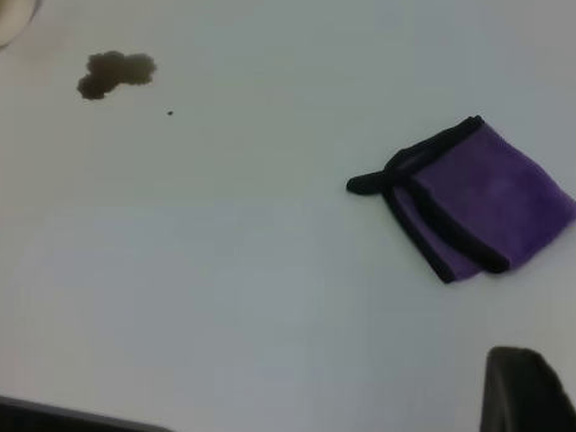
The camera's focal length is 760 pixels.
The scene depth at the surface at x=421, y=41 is 64.1 centimetres.
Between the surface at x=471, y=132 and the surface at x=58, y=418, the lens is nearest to the surface at x=58, y=418.
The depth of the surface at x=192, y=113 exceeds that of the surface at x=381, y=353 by 10.1 centimetres.
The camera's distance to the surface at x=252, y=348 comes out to 49.6 centimetres.
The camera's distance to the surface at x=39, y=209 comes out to 54.9 centimetres.
